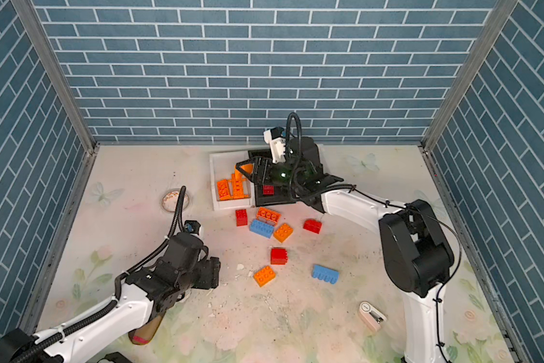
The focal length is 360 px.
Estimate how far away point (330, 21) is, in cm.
93.6
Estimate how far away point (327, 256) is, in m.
0.97
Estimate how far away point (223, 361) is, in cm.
80.1
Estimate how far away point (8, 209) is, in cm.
84.5
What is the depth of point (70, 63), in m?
1.03
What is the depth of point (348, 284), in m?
0.92
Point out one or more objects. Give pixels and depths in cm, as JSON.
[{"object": "white pink small device", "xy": [371, 315], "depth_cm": 84.8}, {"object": "red curved lego", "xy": [308, 225], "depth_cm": 100.5}, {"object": "small orange lego square", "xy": [283, 232], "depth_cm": 99.3}]
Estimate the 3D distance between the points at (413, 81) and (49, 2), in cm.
103.2
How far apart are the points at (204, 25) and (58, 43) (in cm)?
41.1
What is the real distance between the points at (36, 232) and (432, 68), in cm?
121.4
